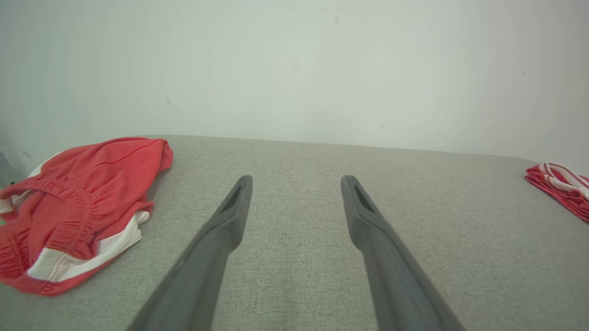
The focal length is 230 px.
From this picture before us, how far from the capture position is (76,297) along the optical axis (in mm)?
162

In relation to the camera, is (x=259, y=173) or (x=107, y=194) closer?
(x=107, y=194)

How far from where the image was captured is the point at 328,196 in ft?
0.926

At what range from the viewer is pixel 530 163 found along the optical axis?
511mm

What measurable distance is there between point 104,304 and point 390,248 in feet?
0.699

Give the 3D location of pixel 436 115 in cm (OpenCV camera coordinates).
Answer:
(40.0, -11.8, 61.2)

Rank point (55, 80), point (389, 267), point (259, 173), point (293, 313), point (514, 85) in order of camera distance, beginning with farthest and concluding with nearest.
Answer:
point (514, 85) → point (55, 80) → point (259, 173) → point (293, 313) → point (389, 267)

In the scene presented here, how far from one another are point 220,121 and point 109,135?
11.71 inches

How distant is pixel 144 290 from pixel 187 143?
0.268 m

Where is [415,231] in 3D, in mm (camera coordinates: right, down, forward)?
(138, 82, 247)

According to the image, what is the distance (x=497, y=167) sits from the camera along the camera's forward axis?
0.439m

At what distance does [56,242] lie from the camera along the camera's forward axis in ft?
0.513

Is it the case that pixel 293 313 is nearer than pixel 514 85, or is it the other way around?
pixel 293 313

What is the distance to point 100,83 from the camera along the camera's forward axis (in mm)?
518

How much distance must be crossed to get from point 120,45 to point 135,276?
0.529 meters

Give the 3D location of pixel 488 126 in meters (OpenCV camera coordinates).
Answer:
(0.580, -0.094, 0.639)

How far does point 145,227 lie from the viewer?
221mm

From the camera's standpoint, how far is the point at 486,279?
20.6cm

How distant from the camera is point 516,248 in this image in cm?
24.2

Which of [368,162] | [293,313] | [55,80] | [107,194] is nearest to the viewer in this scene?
[293,313]

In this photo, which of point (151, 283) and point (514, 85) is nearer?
point (151, 283)

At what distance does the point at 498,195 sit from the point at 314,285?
33.5cm

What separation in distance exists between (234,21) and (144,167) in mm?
382
